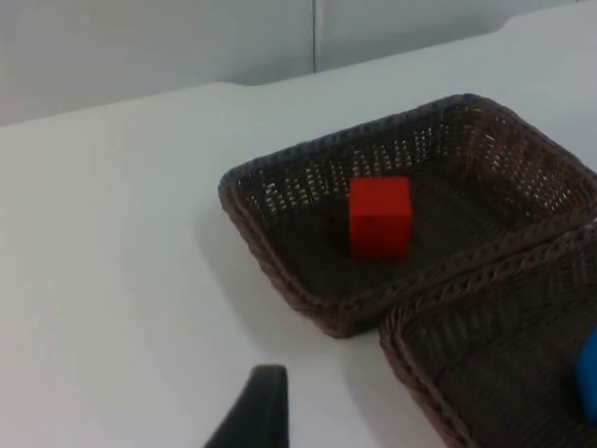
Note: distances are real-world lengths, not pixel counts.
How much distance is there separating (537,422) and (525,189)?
0.752 feet

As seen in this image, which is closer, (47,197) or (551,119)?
(47,197)

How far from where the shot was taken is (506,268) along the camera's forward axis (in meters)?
0.486

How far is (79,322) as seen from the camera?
1.756ft

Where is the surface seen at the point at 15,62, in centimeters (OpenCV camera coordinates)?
(-29.9, -17.0, 70.3)

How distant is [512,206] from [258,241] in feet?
0.818

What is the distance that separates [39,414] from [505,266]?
0.354m

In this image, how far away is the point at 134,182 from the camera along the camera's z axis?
66.6 cm

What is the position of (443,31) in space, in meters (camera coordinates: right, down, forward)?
(0.194, -0.257, 0.886)

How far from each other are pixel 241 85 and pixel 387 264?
1.140 ft

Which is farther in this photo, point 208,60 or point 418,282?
point 208,60

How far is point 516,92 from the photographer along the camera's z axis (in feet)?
2.538

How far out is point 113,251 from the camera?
0.594 metres

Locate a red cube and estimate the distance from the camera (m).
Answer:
(379, 213), 0.522 m

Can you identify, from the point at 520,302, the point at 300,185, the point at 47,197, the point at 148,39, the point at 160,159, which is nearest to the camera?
the point at 520,302

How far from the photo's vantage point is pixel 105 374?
49.8 cm

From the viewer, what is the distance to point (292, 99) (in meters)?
0.772

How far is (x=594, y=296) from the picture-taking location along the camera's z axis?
1.730 ft
